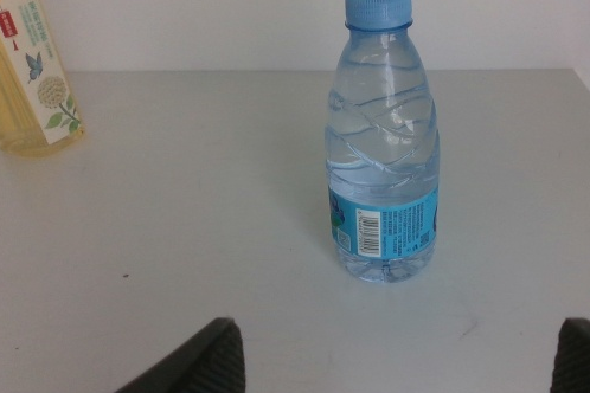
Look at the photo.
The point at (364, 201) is 7 centimetres above the table.
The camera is 22 centimetres above the table.
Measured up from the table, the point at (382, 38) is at 15 centimetres.
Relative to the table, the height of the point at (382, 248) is 3 centimetres.
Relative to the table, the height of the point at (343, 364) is 0 centimetres.
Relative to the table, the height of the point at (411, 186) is 7 centimetres.
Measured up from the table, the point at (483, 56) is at 2 centimetres.
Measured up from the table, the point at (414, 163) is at 9 centimetres.
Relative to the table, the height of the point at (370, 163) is 9 centimetres.
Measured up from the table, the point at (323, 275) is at 0 centimetres.
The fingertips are 13 centimetres off the table.
